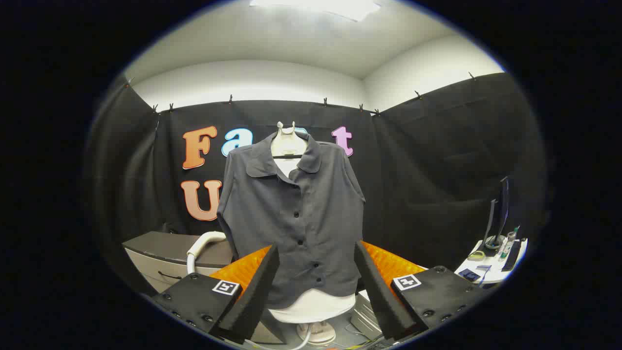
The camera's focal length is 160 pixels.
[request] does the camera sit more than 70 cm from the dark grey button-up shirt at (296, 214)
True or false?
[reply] false
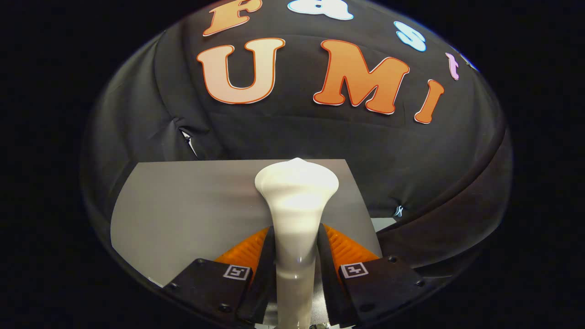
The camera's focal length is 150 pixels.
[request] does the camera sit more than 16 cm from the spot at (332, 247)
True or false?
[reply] false
